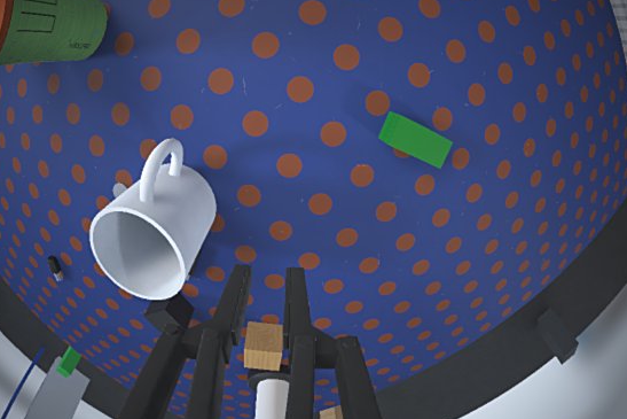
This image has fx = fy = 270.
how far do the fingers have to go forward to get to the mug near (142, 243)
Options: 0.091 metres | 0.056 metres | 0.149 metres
0.091 metres
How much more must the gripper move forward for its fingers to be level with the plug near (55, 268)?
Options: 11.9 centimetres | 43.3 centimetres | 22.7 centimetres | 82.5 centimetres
11.9 centimetres
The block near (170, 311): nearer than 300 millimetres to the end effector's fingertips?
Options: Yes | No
Yes
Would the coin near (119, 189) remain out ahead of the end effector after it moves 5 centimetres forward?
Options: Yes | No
Yes
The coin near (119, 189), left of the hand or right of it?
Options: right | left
left
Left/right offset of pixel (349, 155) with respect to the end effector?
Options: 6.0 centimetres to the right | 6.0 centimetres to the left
6.0 centimetres to the right
